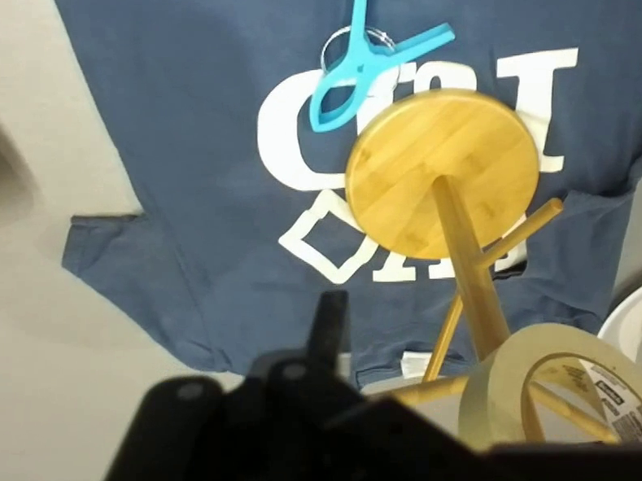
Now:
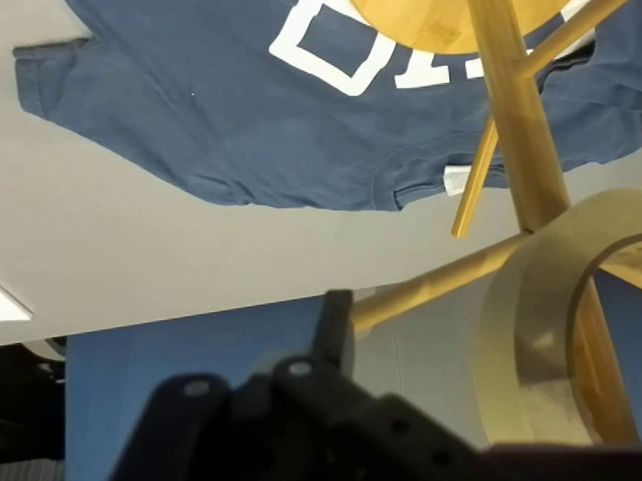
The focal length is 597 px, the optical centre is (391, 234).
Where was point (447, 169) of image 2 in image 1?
[405, 354]
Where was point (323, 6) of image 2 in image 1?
[328, 213]
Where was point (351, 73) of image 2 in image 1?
[338, 265]
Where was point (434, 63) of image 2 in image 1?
[404, 264]
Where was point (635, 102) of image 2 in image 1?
[557, 311]
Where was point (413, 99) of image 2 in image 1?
[384, 291]
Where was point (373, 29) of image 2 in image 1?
[363, 233]
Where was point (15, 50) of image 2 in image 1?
[73, 218]
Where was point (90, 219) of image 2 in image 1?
[70, 374]
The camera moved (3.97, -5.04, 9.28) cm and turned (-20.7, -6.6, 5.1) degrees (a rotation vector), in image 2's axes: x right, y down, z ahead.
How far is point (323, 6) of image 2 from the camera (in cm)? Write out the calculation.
Match in image 1: (328, 213)
Lens distortion: small
Corrected for the turn = (328, 213) rotated by (20.7, 6.6, -5.1) degrees = (383, -12)
Parallax in x = 383 − 323 = 60 px
Pixels from centre = 383 − 391 = -8 px
Depth = (focal length × move right − pixels from centre × move ahead) / parallax = (597 × 3.97 − (-8) × 9.28) / 60 = (2370.09 − (-74.24)) / 60 = 2444.33 / 60 = 40.7 cm
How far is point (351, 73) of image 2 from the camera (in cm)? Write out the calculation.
Match in image 1: (338, 265)
Lens distortion: small
Corrected for the turn = (338, 265) rotated by (20.7, 6.6, -5.1) degrees = (400, 45)
Parallax in x = 400 − 351 = 49 px
Pixels from centre = 400 − 391 = 9 px
Depth = (focal length × move right − pixels from centre × move ahead) / parallax = (597 × 3.97 − 9 × 9.28) / 49 = (2370.09 − 83.52) / 49 = 2286.57 / 49 = 46.7 cm
